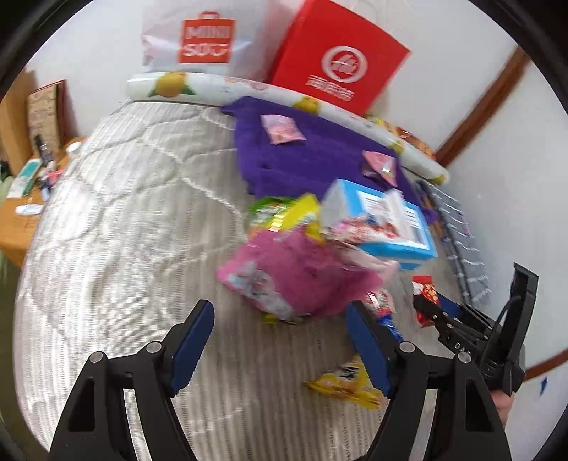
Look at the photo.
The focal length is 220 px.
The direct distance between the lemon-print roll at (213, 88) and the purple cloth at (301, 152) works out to 19.0 cm.
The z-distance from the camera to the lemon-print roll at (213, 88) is 28.2 cm.
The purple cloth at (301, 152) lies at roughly 32.9 cm from the camera.
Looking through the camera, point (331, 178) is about 32.2 cm away.
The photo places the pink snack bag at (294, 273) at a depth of 15.2 cm.
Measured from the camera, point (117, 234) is 17.1 cm away.
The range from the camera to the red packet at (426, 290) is 22.4 cm.
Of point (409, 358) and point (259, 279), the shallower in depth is point (409, 358).
